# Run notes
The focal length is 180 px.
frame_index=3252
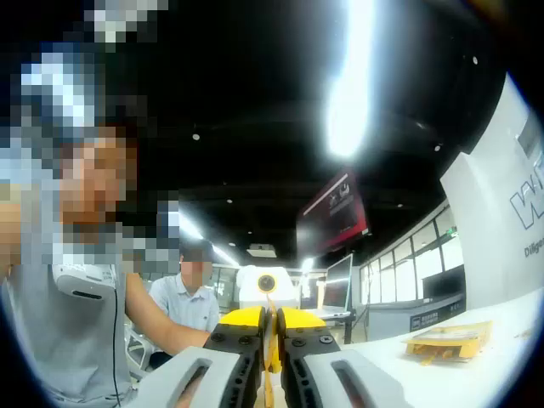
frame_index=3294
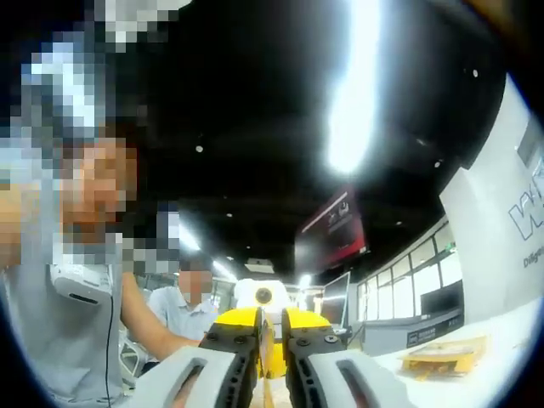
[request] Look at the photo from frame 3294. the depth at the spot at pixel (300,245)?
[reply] ~1.30m
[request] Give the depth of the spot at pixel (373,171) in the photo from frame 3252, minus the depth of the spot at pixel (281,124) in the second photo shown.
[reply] 0.66m
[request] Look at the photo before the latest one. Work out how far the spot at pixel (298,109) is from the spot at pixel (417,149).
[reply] ~1.99m
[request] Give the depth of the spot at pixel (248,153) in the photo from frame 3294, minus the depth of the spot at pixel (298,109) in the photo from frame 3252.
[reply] 0.46m
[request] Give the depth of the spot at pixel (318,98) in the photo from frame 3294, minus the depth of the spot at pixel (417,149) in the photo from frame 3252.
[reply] -0.43m
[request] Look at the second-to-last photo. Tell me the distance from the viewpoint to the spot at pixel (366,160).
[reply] ~2.38m
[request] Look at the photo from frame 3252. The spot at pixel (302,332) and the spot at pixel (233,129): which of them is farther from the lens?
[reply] The spot at pixel (233,129)
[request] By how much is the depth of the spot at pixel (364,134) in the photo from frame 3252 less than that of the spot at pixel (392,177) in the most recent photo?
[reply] 0.40m
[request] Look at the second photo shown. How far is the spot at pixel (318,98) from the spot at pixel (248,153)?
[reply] ~1.16m
